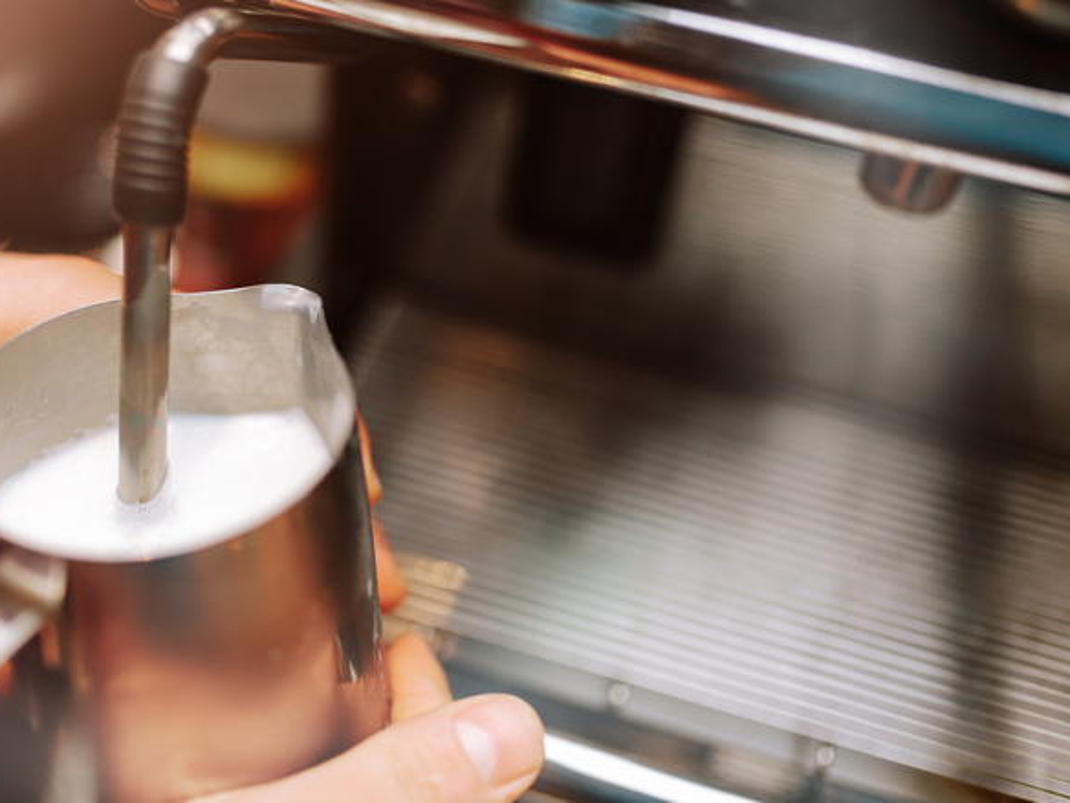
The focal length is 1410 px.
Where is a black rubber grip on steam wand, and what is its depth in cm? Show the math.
Location: (156, 140)
Edges: (143, 224), (167, 59)
Apparent span = sqrt((167 - 143)^2 + (224 - 59)^2) = 167 px
Real span ≈ 3.3 cm
Depth = focal length * real span / apparent span = 1410 * 3.3 / 167 = 27.9 cm
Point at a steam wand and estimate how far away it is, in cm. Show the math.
Location: (165, 202)
Edges: (118, 492), (220, 8)
Apparent span = sqrt((220 - 118)^2 + (492 - 8)^2) = 495 px
Real span ≈ 10.3 cm
Depth = focal length * real span / apparent span = 1410 * 10.3 / 495 = 29.3 cm
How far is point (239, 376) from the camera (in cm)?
37.0
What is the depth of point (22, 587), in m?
0.29
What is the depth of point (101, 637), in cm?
29.5
